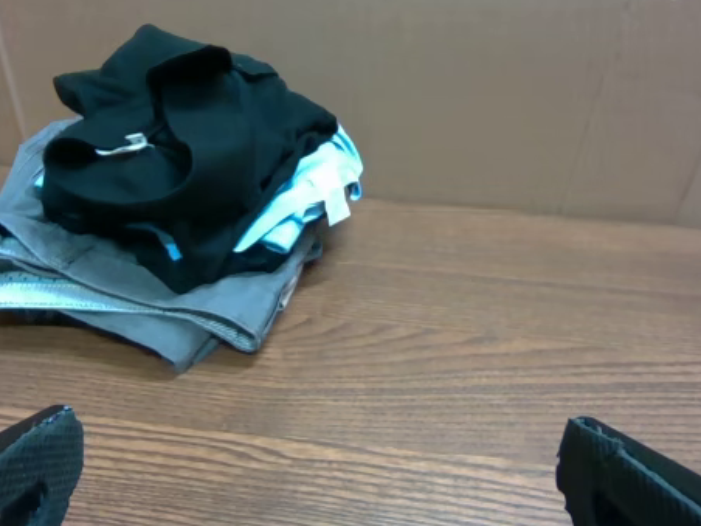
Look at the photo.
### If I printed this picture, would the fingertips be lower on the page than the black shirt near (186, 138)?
yes

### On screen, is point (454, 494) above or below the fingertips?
below

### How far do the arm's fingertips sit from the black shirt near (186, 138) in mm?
~264 mm

